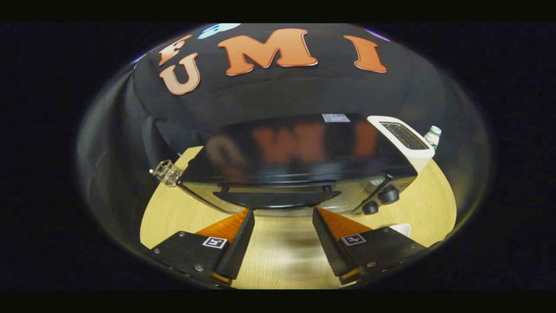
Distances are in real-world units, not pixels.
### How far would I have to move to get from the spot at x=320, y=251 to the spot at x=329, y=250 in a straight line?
about 8.3in

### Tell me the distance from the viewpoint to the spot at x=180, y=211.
about 14.5in

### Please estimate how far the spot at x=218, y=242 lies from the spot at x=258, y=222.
about 10.4in

